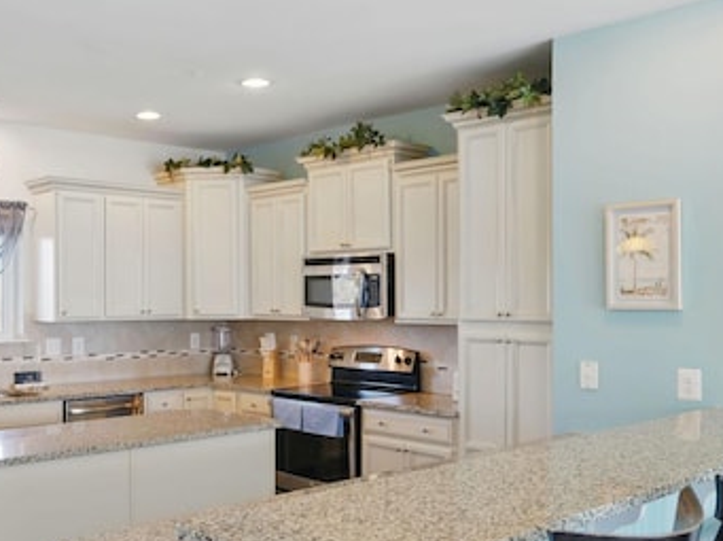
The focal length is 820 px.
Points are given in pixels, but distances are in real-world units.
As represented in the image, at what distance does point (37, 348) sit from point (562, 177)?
3.57m

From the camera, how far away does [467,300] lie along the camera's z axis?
169 inches

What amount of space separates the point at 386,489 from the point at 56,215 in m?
4.01

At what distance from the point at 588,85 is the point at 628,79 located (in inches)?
6.8

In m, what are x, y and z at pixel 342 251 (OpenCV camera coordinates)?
(-0.13, -0.12, 5.27)

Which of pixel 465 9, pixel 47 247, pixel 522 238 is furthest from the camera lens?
pixel 47 247

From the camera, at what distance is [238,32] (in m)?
3.53

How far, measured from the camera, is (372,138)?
5139mm

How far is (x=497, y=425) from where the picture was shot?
4185 millimetres

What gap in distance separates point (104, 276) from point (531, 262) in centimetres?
288

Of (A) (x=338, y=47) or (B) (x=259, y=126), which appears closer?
(A) (x=338, y=47)

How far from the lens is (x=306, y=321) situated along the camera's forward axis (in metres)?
6.03

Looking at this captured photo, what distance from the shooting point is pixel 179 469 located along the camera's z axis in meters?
3.47

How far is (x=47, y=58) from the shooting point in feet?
12.3

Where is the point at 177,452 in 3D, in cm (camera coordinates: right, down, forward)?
(-79, 78, 346)

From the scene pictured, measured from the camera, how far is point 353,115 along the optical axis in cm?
535

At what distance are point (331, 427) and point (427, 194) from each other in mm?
1474

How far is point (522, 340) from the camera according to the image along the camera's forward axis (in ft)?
13.5

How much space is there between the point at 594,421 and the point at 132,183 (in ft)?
12.0

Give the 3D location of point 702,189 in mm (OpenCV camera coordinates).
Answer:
(1270, -306, 3336)

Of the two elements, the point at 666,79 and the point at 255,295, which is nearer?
the point at 666,79

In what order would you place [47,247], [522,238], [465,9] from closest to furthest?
[465,9], [522,238], [47,247]
